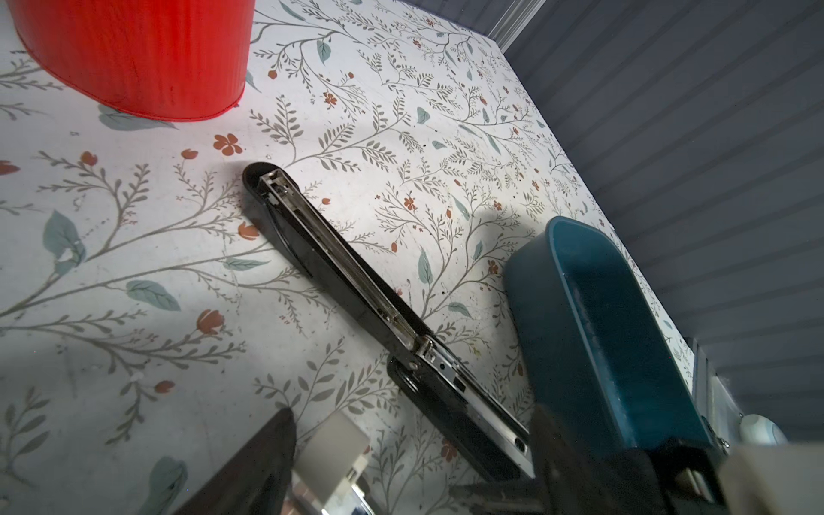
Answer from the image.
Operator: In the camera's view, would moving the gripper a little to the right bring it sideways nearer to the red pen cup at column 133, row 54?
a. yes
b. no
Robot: b
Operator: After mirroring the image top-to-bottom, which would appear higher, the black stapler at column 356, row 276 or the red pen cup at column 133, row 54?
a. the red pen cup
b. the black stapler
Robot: b
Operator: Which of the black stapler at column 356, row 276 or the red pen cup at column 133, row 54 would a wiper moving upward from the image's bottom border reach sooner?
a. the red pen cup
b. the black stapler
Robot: b
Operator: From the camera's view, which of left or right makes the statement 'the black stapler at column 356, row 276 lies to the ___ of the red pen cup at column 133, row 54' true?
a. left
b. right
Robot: b
